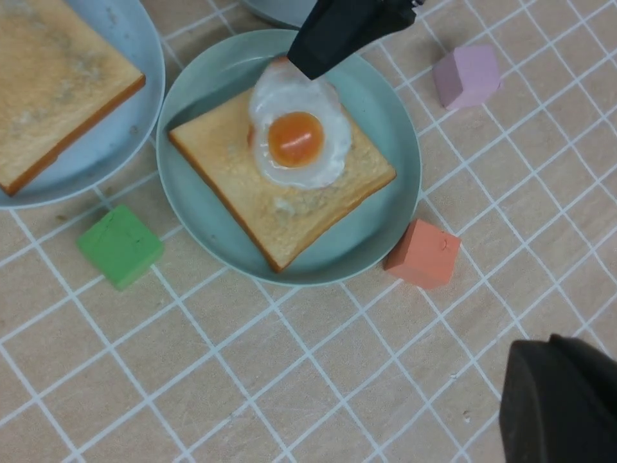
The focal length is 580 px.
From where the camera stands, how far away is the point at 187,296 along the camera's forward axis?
38.1 cm

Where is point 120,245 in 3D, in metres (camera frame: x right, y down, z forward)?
(-0.111, 0.008, 0.345)

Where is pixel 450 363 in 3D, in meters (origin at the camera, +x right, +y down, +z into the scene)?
(0.103, 0.095, 0.415)

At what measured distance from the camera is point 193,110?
409 mm

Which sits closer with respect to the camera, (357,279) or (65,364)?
(65,364)

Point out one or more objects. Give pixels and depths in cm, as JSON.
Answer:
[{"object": "orange-red block", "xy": [422, 254], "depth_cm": 39.2}]

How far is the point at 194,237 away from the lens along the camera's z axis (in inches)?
14.50

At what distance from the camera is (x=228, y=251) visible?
38.9 centimetres

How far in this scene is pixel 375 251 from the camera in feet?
1.335

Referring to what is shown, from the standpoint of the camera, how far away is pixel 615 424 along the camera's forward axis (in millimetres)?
87

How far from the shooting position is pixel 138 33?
1.331ft

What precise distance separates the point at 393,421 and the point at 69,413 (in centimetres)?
20.5

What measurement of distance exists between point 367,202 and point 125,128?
17.7 cm

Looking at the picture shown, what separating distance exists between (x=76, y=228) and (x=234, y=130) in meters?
0.120

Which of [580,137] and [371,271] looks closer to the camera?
[371,271]

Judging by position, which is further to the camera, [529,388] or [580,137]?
[580,137]

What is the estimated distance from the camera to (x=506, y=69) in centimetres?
49.1

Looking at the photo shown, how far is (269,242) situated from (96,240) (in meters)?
0.106
